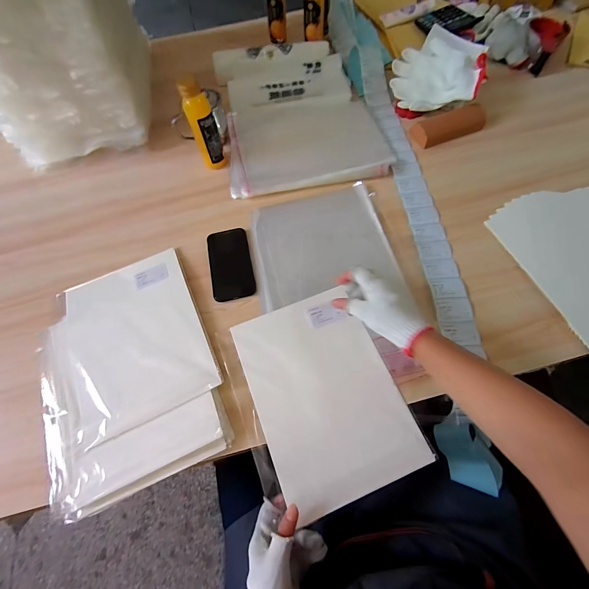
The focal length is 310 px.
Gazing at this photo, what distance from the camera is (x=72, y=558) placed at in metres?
1.019

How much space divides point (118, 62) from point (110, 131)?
0.141 meters

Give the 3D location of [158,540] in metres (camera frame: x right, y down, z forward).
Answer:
(-0.459, 0.830, 1.041)

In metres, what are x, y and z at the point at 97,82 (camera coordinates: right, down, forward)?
(-0.377, -0.405, 0.589)

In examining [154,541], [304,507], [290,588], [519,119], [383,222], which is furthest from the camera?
[154,541]

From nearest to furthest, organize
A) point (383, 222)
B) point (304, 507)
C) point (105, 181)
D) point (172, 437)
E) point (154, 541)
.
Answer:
1. point (304, 507)
2. point (172, 437)
3. point (383, 222)
4. point (105, 181)
5. point (154, 541)

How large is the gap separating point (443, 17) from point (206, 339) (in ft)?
3.264

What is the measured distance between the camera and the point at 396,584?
0.358m

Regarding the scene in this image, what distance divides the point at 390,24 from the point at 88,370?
3.542 feet

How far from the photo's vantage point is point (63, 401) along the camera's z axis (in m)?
0.476

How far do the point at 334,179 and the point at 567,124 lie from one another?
26.71 inches

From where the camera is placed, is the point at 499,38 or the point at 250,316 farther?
the point at 499,38

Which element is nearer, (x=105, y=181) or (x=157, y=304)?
(x=157, y=304)

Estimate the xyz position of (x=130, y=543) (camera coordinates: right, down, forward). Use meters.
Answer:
(-0.553, 0.840, 1.039)

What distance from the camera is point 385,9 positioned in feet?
2.757

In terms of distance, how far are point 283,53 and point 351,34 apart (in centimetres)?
23.1

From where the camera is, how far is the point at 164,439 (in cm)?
44.0

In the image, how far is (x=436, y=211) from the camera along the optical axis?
0.609m

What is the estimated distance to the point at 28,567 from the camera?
1.026m

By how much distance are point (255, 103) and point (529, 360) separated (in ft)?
2.564

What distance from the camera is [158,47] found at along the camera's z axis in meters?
0.830

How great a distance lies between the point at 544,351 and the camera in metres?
0.487

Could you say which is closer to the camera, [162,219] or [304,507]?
[304,507]
